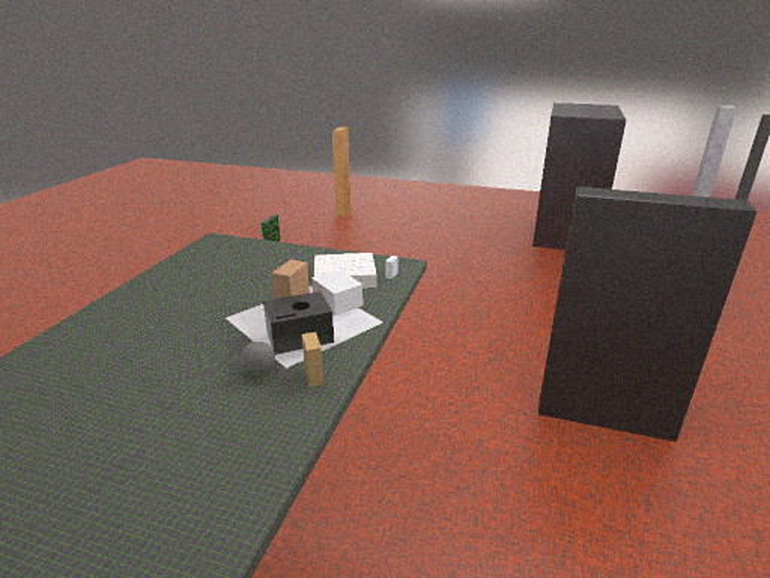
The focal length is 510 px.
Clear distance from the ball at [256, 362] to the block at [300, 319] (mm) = 25
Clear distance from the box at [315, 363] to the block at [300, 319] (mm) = 73
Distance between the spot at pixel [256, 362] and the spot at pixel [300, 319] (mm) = 133
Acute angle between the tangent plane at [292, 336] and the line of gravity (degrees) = 0
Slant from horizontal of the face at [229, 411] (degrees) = 0
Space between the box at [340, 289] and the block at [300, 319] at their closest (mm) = 35
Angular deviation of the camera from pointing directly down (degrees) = 62
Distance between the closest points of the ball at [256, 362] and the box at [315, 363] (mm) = 58
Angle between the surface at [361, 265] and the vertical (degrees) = 90
